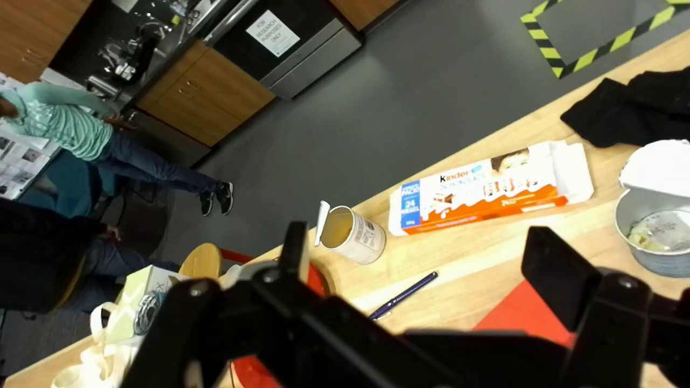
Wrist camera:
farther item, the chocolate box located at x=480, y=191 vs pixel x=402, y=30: Pixel x=402, y=30.
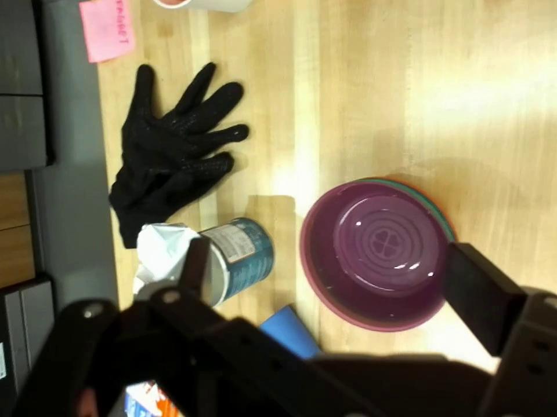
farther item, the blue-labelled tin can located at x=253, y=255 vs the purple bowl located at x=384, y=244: The blue-labelled tin can.
